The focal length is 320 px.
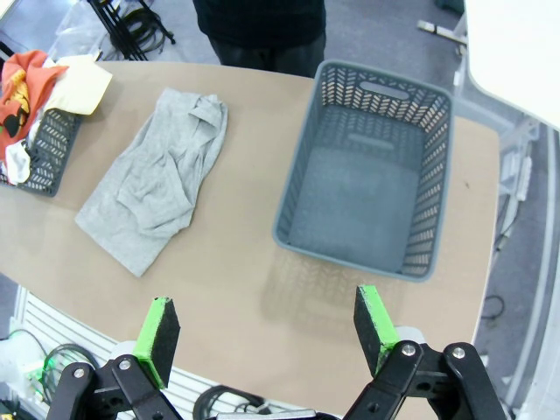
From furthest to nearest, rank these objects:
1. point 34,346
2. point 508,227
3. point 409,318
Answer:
point 508,227 > point 34,346 > point 409,318

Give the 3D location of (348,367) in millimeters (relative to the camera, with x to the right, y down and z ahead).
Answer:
(115, 253, 486)

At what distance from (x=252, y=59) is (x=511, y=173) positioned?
137.7cm

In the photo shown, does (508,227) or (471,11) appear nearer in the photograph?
(471,11)

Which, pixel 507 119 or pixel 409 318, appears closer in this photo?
pixel 409 318

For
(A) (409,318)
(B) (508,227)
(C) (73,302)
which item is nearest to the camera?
(A) (409,318)

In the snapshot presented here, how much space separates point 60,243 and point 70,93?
320 millimetres

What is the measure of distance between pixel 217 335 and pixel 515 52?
95.7 cm

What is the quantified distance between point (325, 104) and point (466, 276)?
0.406 metres

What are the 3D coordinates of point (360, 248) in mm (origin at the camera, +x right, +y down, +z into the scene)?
(134, 53, 516)

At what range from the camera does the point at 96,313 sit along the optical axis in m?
0.540

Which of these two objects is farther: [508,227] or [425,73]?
[425,73]

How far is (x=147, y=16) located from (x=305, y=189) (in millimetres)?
2042

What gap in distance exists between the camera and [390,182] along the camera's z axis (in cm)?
53.2

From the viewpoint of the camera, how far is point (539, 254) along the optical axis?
1.330 meters

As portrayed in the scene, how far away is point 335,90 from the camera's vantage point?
0.521m

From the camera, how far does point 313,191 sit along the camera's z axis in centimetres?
54.1

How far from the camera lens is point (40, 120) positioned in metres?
0.489

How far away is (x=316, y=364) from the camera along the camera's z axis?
492 millimetres

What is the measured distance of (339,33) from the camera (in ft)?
5.278

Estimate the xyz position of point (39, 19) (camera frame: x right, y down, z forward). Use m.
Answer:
(-2.299, -1.890, 1.940)

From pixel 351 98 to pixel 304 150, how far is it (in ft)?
0.513

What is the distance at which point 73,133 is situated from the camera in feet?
1.997
